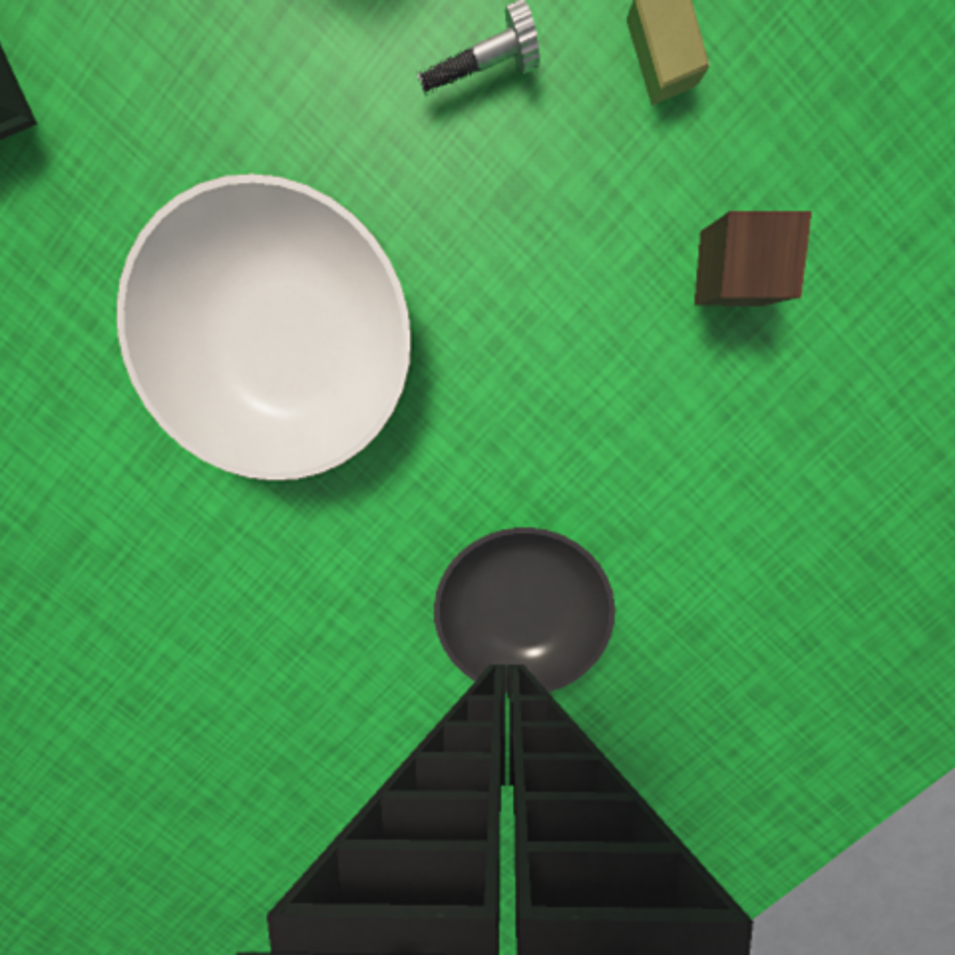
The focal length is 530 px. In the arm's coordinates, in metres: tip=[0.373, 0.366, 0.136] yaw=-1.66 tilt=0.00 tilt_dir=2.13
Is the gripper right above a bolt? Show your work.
Bolt: pixel (490, 52)
Going straight down, the gripper lands at: (506, 558)
Gap right in the picture ~ -0.008 m
Gap up in the picture ~ 0.231 m
Picture right, in the arm's axes = (cos(yaw), sin(yaw)) = (cos(-1.66), sin(-1.66)) = (-0.089, -0.996)
Picture up, in the arm's axes = (-sin(yaw), cos(yaw)) = (0.996, -0.089)
Move = gap right * picture right + gap up * picture up = -0.008 * (-0.089, -0.996) + 0.231 * (0.996, -0.089) = (0.231, -0.013) m
Target = tip + move = (0.373, 0.366) + (0.231, -0.013) = (0.604, 0.353) m
Length of the move = sqrt(0.231**2 + (-0.013)**2) = 0.231 m
Lined up (within 0.02 m)? 0.231 >= 0.02, so no
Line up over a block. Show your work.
Block: pixel (753, 259)
Going straight down, the gripper lands at: (506, 558)
Gap right in the picture ~ 0.103 m
Gap up in the picture ~ 0.145 m
Picture right, in the arm's axes = (cos(yaw), sin(yaw)) = (cos(-1.66), sin(-1.66)) = (-0.089, -0.996)
Picture up, in the arm's axes = (-sin(yaw), cos(yaw)) = (0.996, -0.089)
Move = gap right * picture right + gap up * picture up = 0.103 * (-0.089, -0.996) + 0.145 * (0.996, -0.089) = (0.135, -0.115) m
Target = tip + move = (0.373, 0.366) + (0.135, -0.115) = (0.508, 0.251) m
Length of the move = sqrt(0.135**2 + (-0.115)**2) = 0.177 m
Already lined up (within 0.02 m)? 0.177 >= 0.02, so no
